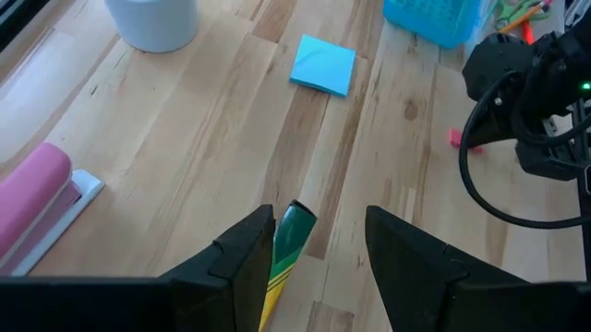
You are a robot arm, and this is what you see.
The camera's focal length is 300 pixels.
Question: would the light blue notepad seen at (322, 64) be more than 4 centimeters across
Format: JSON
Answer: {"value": true}

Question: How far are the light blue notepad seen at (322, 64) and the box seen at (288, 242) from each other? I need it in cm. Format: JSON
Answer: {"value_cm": 25.5}

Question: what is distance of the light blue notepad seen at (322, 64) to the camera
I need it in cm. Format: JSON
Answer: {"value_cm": 39.7}

